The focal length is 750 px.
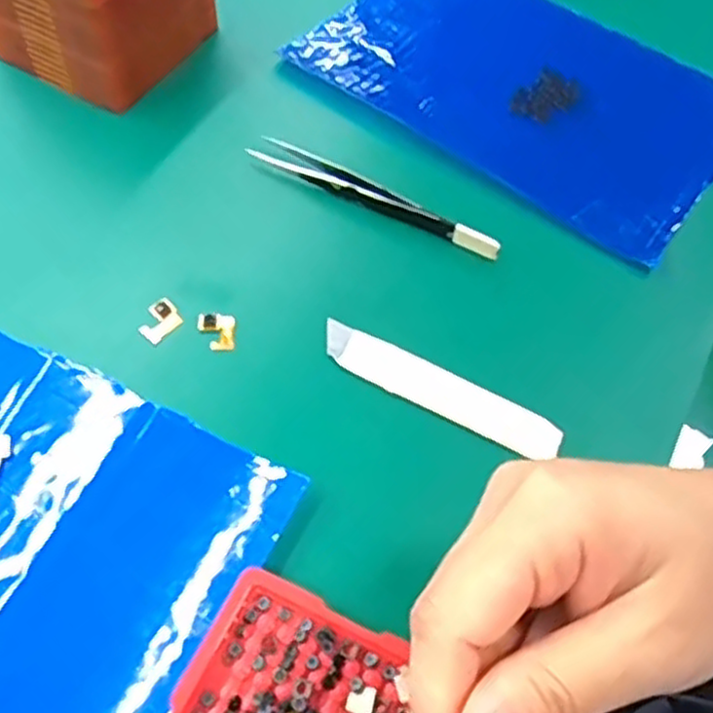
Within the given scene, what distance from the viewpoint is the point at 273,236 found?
1.124 feet

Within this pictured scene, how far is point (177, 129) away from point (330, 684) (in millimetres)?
280

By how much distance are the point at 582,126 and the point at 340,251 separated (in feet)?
0.490

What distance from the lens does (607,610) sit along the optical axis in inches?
6.90

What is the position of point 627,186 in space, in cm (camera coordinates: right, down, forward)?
(13.2, -8.3, 36.3)

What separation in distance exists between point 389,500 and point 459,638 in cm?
11.4

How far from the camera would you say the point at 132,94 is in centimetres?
37.7

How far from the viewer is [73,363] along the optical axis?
0.986ft

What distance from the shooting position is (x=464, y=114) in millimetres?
390

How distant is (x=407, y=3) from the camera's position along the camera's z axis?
0.434 meters

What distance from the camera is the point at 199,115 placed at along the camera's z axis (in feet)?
1.290

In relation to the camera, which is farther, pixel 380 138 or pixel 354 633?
pixel 380 138

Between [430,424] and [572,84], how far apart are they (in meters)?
0.220

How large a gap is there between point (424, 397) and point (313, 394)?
45mm

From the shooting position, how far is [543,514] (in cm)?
17.6

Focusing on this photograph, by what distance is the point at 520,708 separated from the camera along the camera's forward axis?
0.538ft

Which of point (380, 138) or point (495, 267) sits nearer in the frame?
point (495, 267)

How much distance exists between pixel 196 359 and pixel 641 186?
22.8 centimetres

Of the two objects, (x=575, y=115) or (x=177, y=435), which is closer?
(x=177, y=435)

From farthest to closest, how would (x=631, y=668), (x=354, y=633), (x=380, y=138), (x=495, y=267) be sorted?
(x=380, y=138) → (x=495, y=267) → (x=354, y=633) → (x=631, y=668)

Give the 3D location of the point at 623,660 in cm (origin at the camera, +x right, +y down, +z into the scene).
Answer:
(6.0, 6.8, 16.7)

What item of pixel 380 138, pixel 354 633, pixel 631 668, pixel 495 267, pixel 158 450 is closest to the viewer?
pixel 631 668

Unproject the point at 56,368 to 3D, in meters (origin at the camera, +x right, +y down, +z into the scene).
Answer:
(-0.120, 0.005, 0.298)
